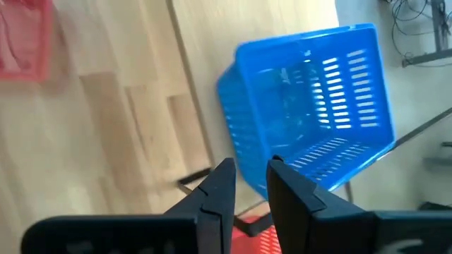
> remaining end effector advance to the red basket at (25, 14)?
16.5 cm
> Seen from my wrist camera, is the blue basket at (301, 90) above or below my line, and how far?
up by 0.8 cm
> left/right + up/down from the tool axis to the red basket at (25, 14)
left by 22.3 cm, up by 8.3 cm
